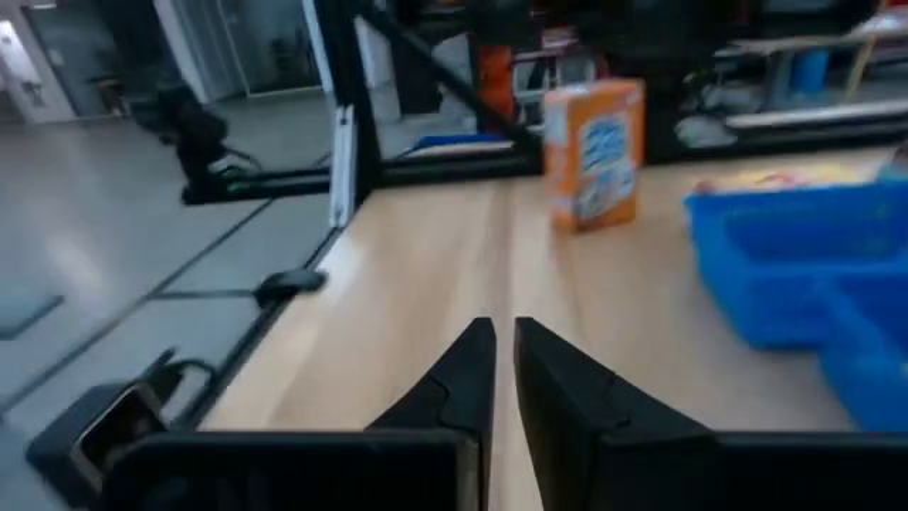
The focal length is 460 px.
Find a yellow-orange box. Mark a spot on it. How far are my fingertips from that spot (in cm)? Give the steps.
Where the fingertips would meet: at (500, 335), depth ≈ 10.9 cm
Yellow-orange box: at (593, 111), depth ≈ 37.7 cm
Forward = object depth − fingertip depth = 37.7 − 10.9 = 26.8 cm
Right of the fingertips ≈ 10.3 cm
Down from the fingertips ≈ -13.9 cm
Total distance = √(forward² + right² + down²) = √(26.8² + 10.3² + (-13.9)²) = 31.9 cm
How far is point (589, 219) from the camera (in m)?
0.415
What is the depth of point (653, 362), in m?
0.265
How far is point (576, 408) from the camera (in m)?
0.063
